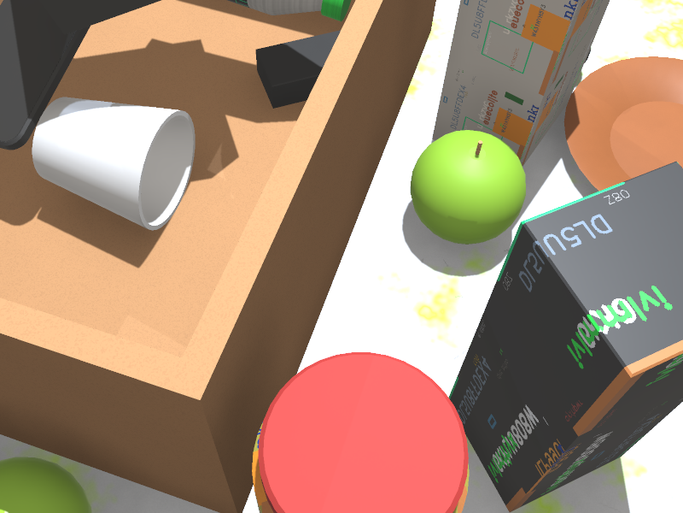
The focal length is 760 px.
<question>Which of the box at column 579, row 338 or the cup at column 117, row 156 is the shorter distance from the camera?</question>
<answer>the box</answer>
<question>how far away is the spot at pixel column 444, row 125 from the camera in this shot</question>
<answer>0.528 metres</answer>
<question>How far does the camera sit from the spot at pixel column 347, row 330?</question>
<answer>0.463 metres</answer>
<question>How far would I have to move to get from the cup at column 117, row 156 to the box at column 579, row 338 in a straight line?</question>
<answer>0.284 metres</answer>
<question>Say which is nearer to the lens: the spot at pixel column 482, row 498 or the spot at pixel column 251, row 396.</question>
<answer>the spot at pixel column 251, row 396</answer>
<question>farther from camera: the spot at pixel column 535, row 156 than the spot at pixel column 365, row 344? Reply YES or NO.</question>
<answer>YES</answer>
